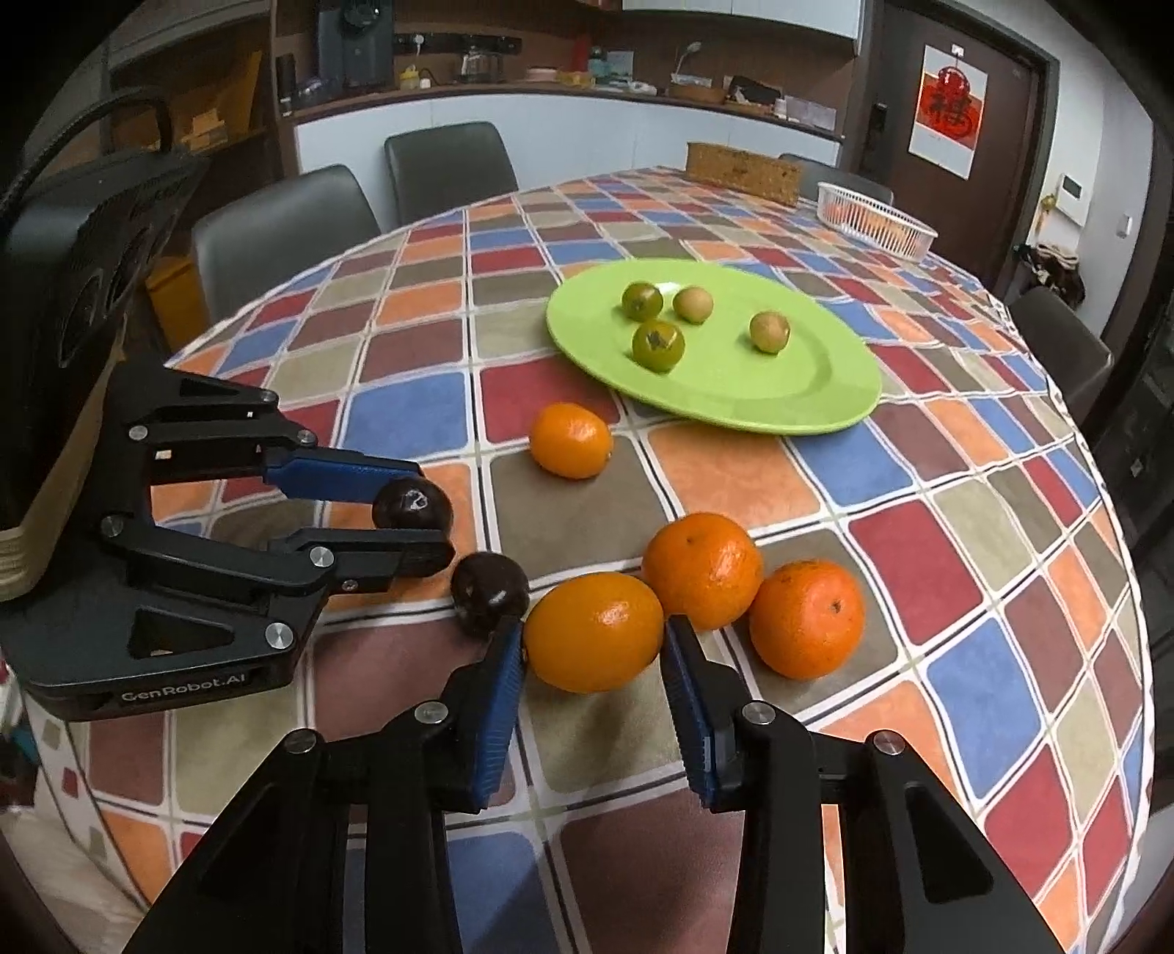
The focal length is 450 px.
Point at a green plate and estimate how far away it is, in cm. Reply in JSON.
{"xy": [821, 382], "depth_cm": 24.6}
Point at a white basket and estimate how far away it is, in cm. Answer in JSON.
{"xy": [845, 210], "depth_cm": 61.7}
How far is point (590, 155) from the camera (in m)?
1.364
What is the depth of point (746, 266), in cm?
39.9
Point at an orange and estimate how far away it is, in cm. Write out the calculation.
Position in the image: (703, 564)
Endpoints: (675, 522), (735, 619)
Size in pixels = √((735 - 675)² + (619 - 522)²) = 114 px
Physical size ≈ 3.7 cm
Distance from the camera = focal length · physical size / size in pixels = 450 · 3.7 / 114 = 14.6 cm
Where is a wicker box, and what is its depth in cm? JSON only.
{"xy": [764, 177], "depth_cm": 71.2}
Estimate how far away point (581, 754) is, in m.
0.124
